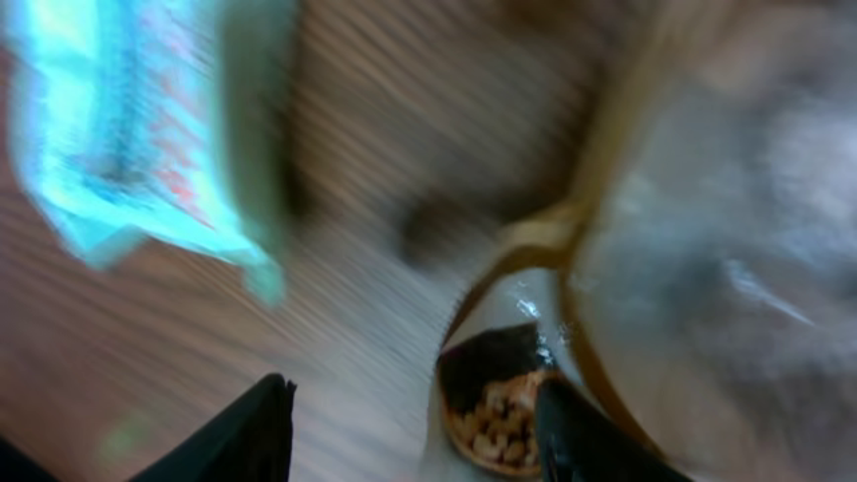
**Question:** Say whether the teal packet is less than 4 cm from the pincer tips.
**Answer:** no

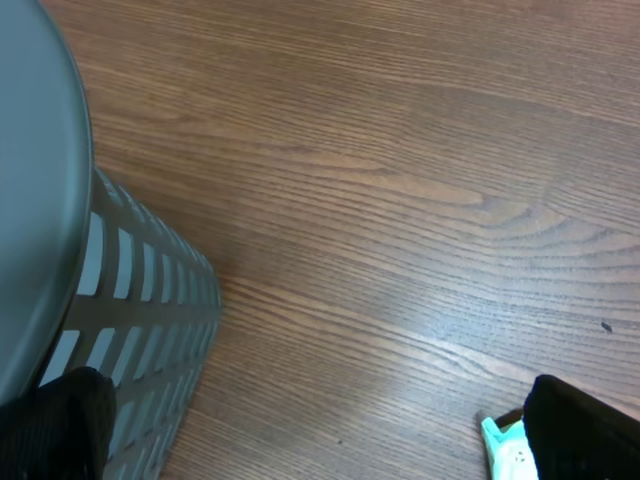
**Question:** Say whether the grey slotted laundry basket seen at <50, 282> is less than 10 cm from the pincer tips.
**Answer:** yes

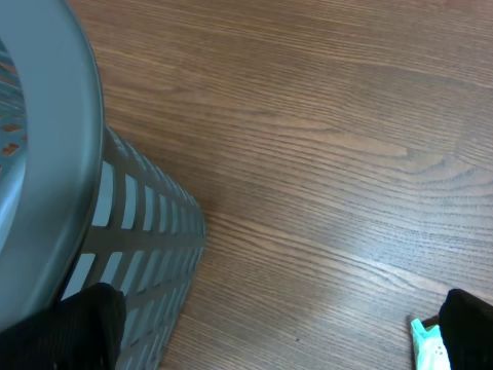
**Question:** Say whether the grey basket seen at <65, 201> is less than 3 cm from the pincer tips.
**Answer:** no

